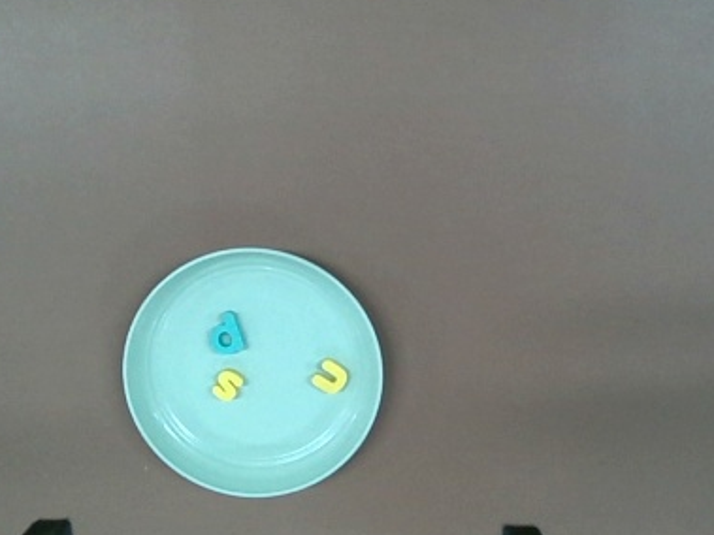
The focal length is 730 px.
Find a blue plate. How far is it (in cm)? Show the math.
Pixel: (264, 432)
Opposite edges: (123, 372), (381, 372)
Size in pixels = 381 - 123 = 258 px
True size: about 19.9 cm
Distance = focal length * true size / size in pixels = 730 * 19.9 / 258 = 56.3 cm
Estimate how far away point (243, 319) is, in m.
0.57
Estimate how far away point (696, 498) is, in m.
0.59
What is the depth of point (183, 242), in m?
0.57
